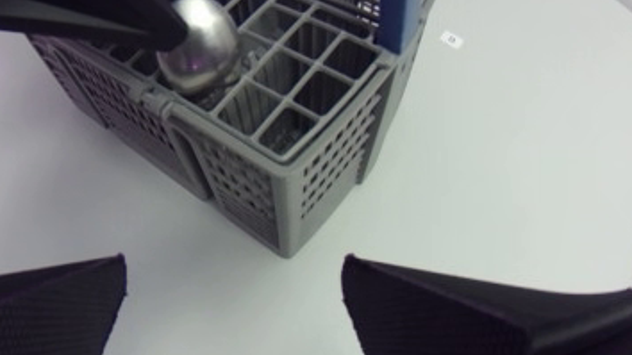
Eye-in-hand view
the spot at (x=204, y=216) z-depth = 24.1 cm.
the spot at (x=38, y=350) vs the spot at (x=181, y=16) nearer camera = The spot at (x=38, y=350).
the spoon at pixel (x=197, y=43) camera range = 12.1 cm.
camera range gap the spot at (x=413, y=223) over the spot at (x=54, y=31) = 16.2 cm.
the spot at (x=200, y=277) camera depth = 22.4 cm.
